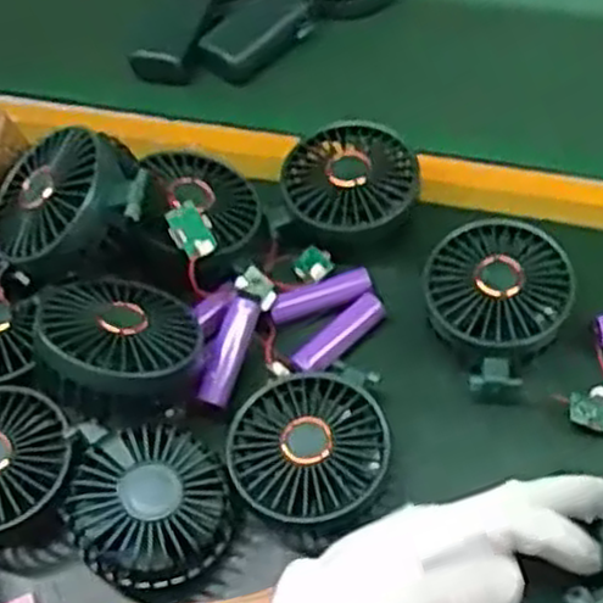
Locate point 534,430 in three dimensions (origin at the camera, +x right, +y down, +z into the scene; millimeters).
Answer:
(138, 76, 516)

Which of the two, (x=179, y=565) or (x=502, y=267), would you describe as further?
(x=502, y=267)

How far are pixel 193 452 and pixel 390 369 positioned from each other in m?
0.133

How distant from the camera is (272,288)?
54.7cm

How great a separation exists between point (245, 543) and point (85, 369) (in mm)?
128

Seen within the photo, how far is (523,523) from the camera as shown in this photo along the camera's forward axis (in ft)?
1.150

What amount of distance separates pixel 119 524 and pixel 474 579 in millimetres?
206

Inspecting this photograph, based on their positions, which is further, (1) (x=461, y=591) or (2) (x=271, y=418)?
(2) (x=271, y=418)

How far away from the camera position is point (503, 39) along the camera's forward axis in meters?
0.700

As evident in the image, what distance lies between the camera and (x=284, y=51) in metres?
0.710

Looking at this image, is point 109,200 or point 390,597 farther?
point 109,200

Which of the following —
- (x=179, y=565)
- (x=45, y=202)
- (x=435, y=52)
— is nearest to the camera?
(x=179, y=565)

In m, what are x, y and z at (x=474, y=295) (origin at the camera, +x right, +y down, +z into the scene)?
(0.102, -0.003, 0.520)

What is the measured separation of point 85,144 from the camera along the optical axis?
20.50 inches

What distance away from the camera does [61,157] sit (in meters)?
0.522

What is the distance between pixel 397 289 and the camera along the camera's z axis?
0.558 m

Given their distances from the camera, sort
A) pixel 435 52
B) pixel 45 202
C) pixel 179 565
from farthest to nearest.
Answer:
pixel 435 52 > pixel 45 202 > pixel 179 565

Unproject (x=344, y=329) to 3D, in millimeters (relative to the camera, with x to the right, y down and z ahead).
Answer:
(26, 18, 547)

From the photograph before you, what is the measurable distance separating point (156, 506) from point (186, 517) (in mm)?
18

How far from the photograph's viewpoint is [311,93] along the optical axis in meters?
0.716

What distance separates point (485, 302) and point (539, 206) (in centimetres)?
10.2

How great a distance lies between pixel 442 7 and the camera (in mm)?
707

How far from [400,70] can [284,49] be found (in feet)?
0.298
